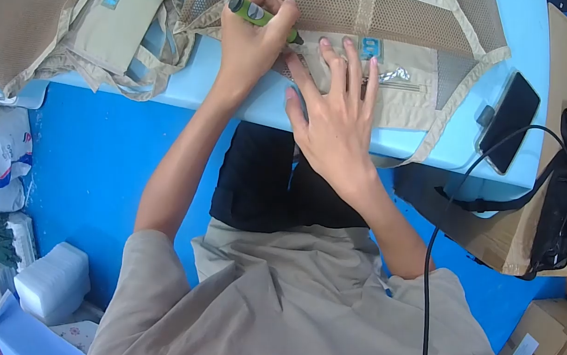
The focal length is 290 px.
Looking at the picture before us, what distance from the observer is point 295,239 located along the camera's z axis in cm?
52.5

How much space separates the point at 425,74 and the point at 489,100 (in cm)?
12.3

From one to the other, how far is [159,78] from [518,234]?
0.687 m

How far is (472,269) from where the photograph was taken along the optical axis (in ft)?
3.999

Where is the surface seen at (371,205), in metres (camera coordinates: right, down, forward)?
(0.109, 0.035, 0.343)

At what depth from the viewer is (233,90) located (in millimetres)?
304

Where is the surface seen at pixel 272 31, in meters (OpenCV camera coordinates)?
(-0.013, -0.151, 0.270)

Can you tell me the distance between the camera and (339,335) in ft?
1.133

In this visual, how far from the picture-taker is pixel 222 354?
249 mm

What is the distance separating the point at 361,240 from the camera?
1.785ft

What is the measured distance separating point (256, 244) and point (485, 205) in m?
0.459

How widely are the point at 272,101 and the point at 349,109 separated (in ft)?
0.335

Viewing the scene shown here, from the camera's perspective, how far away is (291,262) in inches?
19.45

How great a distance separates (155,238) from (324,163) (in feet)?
0.769

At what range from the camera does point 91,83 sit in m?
0.335

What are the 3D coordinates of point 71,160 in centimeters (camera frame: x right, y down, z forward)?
(-107.7, -5.8, 114.8)

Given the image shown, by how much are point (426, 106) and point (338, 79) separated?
140 mm

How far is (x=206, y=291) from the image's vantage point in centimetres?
35.1
